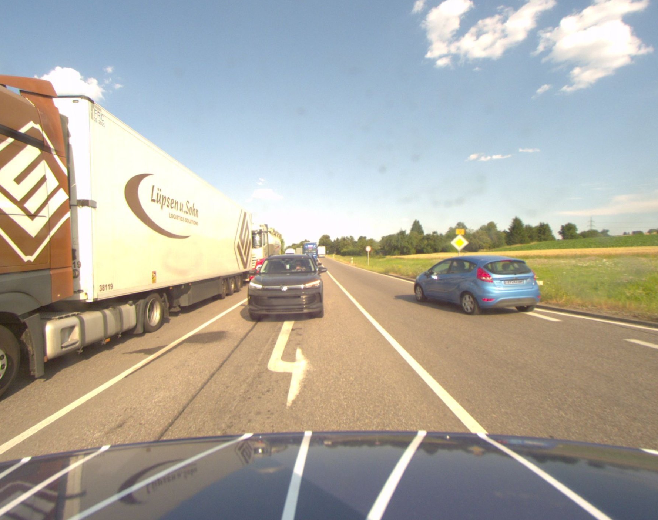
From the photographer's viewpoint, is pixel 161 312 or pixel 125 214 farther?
pixel 161 312

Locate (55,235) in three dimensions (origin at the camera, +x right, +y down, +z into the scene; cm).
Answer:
(-363, -33, 424)

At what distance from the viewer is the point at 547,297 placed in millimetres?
7093

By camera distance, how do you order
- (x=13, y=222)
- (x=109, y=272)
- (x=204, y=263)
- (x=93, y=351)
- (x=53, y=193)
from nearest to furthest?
(x=13, y=222) → (x=53, y=193) → (x=93, y=351) → (x=109, y=272) → (x=204, y=263)

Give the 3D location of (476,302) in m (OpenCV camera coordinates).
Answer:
(3.35, 0.98, 7.93)

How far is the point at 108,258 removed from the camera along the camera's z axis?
209 inches

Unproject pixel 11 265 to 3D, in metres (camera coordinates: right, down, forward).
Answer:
(-3.61, 0.06, 3.59)

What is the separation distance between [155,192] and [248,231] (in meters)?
10.4

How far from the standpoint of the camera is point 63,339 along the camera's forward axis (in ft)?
14.2

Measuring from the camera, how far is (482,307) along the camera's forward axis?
780 cm

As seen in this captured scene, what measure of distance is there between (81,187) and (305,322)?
5436 mm

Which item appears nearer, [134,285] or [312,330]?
[134,285]

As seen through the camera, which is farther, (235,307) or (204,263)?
(235,307)

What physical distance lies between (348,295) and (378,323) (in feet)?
18.4

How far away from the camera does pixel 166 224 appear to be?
24.6ft

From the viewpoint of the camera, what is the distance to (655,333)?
679 cm

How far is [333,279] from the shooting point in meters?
22.8

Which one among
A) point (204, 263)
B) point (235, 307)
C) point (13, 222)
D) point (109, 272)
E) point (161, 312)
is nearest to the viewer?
point (13, 222)

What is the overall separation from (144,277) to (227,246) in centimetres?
650

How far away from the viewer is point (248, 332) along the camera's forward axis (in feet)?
24.5

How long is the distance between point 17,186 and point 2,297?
50.1 inches

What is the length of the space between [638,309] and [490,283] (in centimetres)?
402

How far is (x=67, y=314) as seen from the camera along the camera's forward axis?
5510mm
